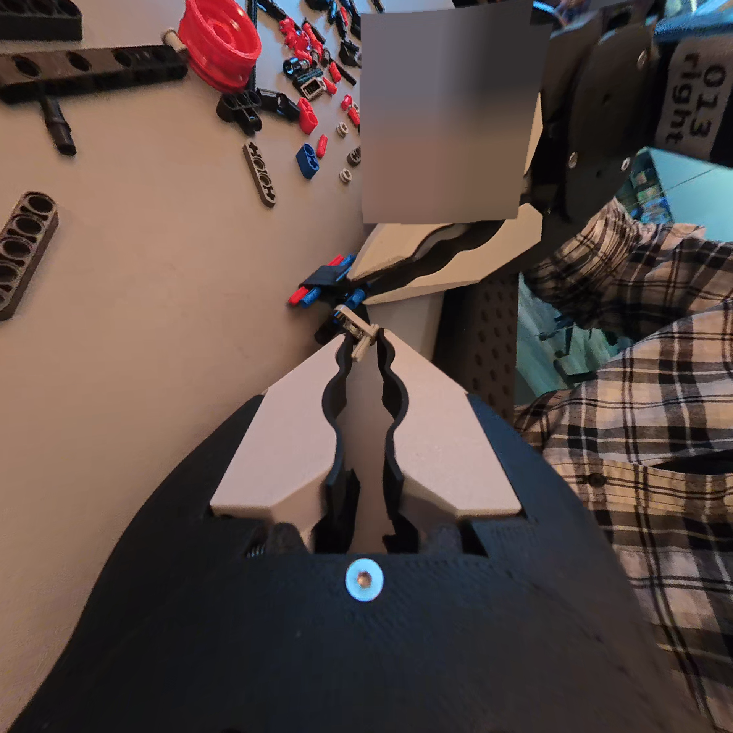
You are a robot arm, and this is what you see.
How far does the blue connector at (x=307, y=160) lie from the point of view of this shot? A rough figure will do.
It's 17 centimeters away.
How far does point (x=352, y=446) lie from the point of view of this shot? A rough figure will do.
It's 16 centimeters away.
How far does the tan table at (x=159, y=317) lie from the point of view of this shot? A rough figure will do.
It's 11 centimeters away.
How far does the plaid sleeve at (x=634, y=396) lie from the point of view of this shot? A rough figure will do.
It's 26 centimeters away.
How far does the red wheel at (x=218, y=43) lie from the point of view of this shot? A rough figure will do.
It's 13 centimeters away.
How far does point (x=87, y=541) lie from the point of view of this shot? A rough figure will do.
It's 9 centimeters away.
